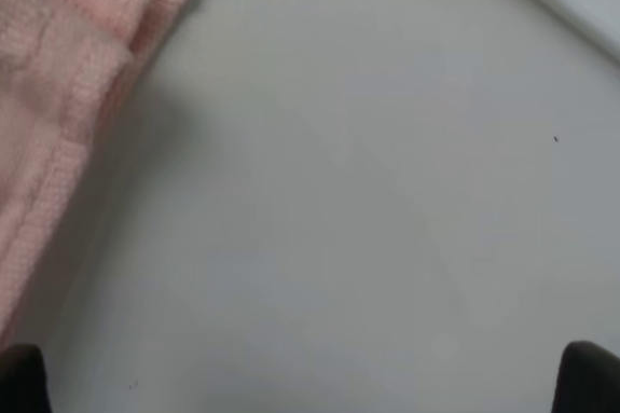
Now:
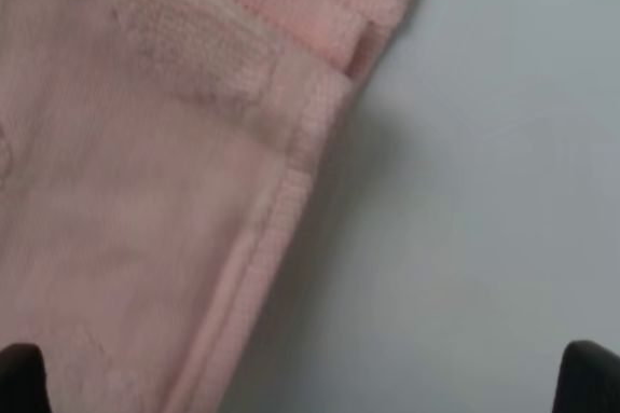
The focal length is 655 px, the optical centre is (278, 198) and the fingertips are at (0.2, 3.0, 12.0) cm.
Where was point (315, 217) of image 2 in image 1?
[99, 198]
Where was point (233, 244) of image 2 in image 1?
out of view
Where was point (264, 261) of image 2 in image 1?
[32, 234]
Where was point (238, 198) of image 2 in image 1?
[5, 167]
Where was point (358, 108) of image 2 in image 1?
[145, 84]
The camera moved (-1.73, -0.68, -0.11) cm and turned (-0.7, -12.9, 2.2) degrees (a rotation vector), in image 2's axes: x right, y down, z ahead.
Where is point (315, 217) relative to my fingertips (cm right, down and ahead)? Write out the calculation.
Same point in image 1: (99, 198)
Lens distortion: small
Corrected for the turn = (99, 198) rotated by (0.7, 12.9, -2.2) degrees = (251, 194)
Shift in x = 251 - 315 = -64 px
Pixels from centre = 251 - 278 = -27 px
Depth = (focal length * move right - pixels from centre * move ahead) / shift = (655 * (-1.73) - (-27) * (-0.11)) / (-64) = (-1133.15 - 2.97) / (-64) = -1136.12 / (-64) = 17.8 cm
Right of the camera = (x - centre x) * depth / focal length = (315 - 278) * 17.8 / 655 = 1.0 cm
Down from the camera = (y - centre y) * depth / focal length = (217 - 198) * 17.8 / 655 = 0.5 cm
Offset = (right, down, depth) - fingertips = (1.0, 0.5, 17.8) - (0.2, 3.0, 12.0) = (0.8, -2.5, 5.8) cm
Between the fingers? no
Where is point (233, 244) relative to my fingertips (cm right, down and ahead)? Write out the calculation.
Same point in image 1: out of view, so can't triangulate
Estimated depth: about 15.6 cm
Right of the camera = (x - centre x) * depth / focal length = (233 - 278) * 15.6 / 655 = -1.1 cm
Down from the camera = (y - centre y) * depth / focal length = (244 - 198) * 15.6 / 655 = 1.1 cm
Offset = (right, down, depth) - fingertips = (-1.1, 1.1, 15.6) - (0.2, 3.0, 12.0) = (-1.3, -1.9, 3.6) cm
Between the fingers? no
